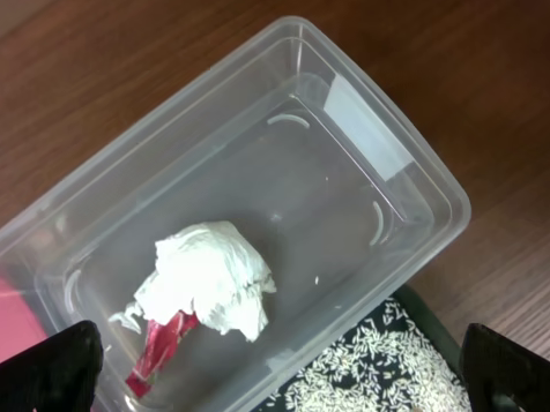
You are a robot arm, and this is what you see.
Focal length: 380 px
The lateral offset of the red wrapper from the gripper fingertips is 9.4 cm left.
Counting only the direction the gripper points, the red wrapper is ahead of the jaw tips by 15.6 cm.
